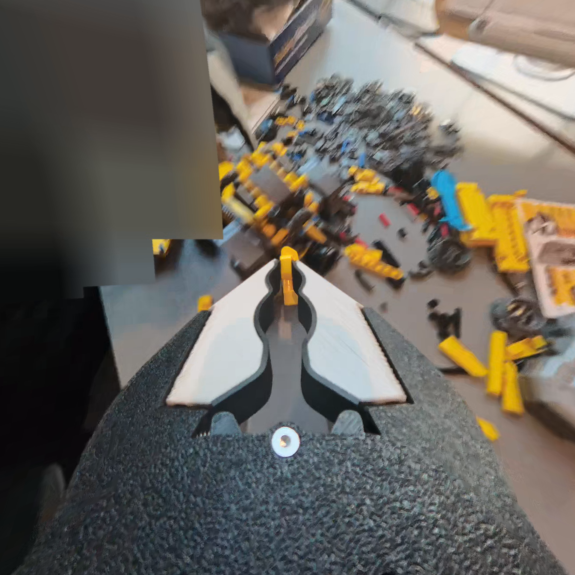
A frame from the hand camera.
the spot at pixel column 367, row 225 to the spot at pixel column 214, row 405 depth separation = 21.5 cm
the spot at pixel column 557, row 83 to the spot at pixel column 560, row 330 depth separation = 14.6 cm
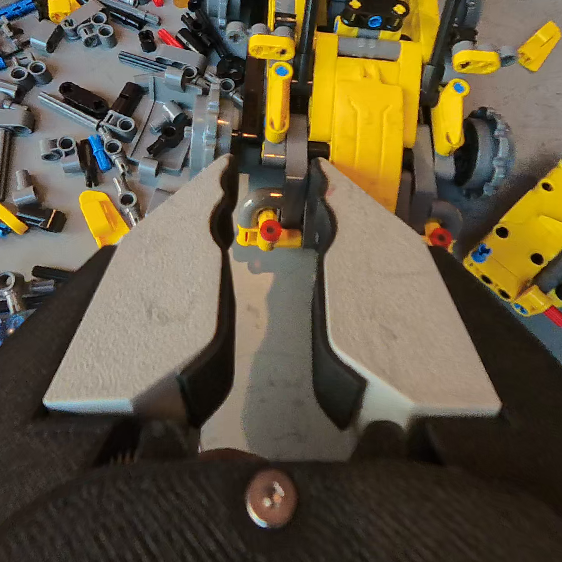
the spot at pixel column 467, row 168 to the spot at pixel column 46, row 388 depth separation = 10.5 cm
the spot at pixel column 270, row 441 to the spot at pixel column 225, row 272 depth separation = 8.1 cm
